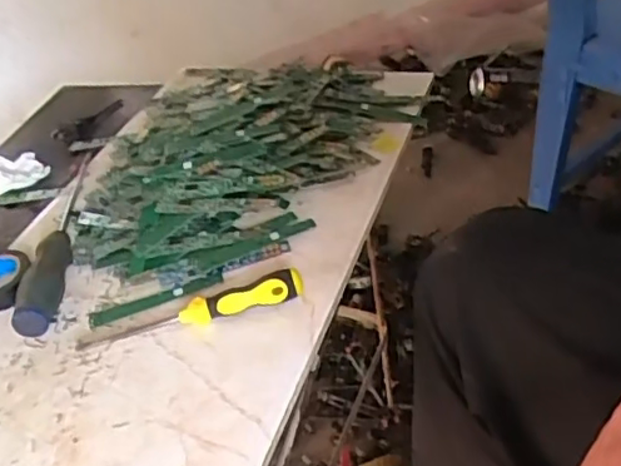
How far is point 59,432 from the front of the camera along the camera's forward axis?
433 mm

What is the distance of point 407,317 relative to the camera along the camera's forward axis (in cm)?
96.4

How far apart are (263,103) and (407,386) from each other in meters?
0.463

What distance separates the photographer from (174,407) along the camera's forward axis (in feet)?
1.434

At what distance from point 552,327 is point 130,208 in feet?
1.095

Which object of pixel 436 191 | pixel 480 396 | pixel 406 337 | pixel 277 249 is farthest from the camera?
pixel 436 191

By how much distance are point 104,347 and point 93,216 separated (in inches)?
5.66

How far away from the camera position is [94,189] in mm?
625

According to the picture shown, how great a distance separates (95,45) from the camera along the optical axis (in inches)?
49.81

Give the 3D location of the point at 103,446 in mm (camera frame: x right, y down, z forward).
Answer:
(-125, 128, 421)

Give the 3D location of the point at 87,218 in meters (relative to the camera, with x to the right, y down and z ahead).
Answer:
(-0.187, -0.012, 0.587)

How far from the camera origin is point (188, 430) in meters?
0.421

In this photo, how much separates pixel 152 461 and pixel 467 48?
3.241 ft

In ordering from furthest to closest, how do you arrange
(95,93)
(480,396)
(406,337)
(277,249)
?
(406,337) > (95,93) > (277,249) > (480,396)

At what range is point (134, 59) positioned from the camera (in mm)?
1256

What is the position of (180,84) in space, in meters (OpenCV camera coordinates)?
(-0.140, -0.161, 0.761)

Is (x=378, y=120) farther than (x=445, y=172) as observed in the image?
No

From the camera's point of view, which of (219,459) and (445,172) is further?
(445,172)

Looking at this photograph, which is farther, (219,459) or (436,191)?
(436,191)

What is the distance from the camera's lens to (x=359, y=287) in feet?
3.283

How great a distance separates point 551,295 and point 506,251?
3.9 centimetres

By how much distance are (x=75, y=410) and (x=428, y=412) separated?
0.838 ft

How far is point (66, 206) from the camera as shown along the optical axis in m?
0.622
